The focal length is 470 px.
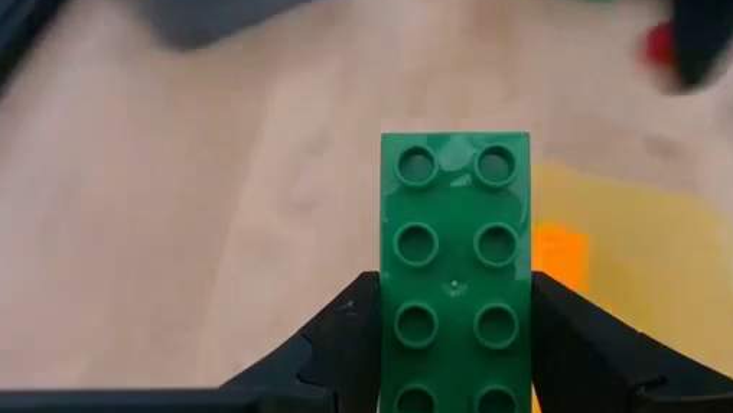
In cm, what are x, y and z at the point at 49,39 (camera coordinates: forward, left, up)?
(31.9, 20.2, 10.6)

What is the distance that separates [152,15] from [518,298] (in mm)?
330

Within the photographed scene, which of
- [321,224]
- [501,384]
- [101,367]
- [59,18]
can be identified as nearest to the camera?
[501,384]

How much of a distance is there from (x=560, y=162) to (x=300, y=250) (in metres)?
0.190

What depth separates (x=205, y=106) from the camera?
308mm

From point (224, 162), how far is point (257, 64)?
0.084 metres

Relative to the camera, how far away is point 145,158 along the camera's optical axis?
0.284m

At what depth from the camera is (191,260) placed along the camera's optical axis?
0.838ft

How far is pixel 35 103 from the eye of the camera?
294 mm

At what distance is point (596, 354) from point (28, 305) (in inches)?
10.25

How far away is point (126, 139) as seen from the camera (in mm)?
289

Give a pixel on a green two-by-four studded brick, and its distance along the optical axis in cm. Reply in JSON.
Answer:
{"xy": [456, 282], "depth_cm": 9.4}

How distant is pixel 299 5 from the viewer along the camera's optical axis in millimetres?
368

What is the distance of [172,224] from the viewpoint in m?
0.265

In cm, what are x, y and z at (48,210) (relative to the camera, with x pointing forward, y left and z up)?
(26.1, 16.7, -0.2)

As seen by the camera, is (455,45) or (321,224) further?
(455,45)

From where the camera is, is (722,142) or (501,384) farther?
(722,142)

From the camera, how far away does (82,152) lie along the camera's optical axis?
0.281m
